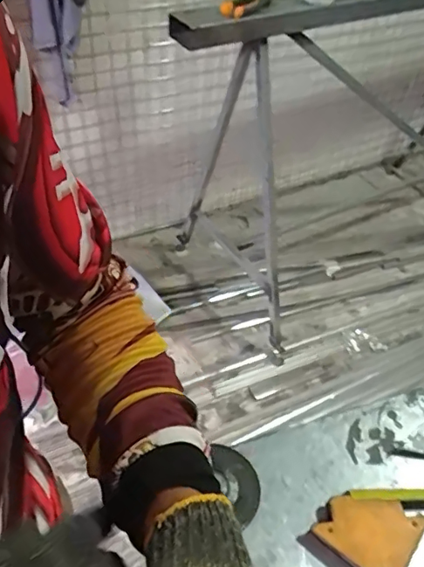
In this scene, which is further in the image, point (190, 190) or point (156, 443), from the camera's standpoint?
point (190, 190)

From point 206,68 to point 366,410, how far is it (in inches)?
55.58

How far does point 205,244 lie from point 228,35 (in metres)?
0.85

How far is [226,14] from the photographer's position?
3.603 ft

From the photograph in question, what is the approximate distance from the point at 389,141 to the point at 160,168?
1.11m

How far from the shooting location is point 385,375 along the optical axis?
5.279 ft

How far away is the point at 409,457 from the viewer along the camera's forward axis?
55.5 cm

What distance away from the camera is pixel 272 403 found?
155.3 centimetres

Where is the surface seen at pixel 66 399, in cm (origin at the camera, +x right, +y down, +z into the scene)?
(-10.3, 8.3, 37.1)

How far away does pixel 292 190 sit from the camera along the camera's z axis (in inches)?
84.08

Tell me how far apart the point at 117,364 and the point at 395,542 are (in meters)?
0.32

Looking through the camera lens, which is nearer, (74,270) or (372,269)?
(74,270)

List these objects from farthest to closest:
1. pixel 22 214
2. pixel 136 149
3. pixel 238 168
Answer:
pixel 238 168
pixel 136 149
pixel 22 214

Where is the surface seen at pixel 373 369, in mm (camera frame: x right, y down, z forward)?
(501, 265, 1626)

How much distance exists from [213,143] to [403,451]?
1.40 meters

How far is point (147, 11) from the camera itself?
1.49 metres

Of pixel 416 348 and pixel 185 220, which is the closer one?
pixel 416 348

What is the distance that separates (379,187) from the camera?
7.257ft

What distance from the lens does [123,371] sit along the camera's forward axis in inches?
13.90

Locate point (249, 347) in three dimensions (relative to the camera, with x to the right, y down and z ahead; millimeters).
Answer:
(119, 206, 1691)

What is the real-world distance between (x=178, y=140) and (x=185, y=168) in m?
0.10

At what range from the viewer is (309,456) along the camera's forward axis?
1.807ft

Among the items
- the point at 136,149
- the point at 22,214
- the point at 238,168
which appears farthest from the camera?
the point at 238,168
